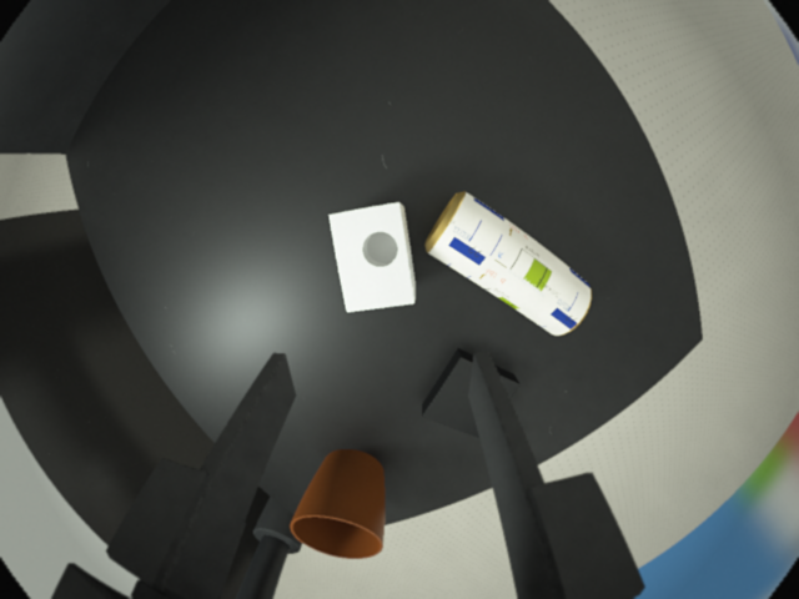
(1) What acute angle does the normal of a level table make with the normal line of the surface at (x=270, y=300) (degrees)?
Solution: 0
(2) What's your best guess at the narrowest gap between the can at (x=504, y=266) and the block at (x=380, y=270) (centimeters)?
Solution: 1.2
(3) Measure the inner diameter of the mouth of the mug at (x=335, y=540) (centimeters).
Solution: 8.8
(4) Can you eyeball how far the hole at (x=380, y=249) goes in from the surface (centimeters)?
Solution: 1.9
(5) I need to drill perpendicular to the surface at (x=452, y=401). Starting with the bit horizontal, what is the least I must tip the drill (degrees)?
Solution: 90
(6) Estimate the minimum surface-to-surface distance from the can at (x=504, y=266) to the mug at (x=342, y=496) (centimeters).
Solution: 22.0
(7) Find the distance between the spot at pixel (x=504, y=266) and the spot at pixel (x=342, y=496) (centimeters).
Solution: 24.4
